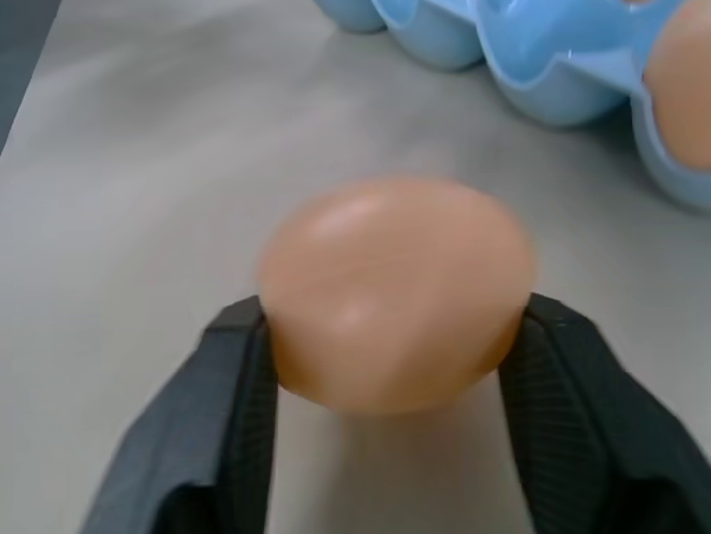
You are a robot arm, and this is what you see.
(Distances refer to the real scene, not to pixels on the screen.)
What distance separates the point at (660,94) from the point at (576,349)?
Roughly 2.9 inches.
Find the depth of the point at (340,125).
Its depth is about 7.0 inches.
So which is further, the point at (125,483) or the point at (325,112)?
The more distant is the point at (325,112).
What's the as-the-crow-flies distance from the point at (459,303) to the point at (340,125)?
About 4.5 inches.
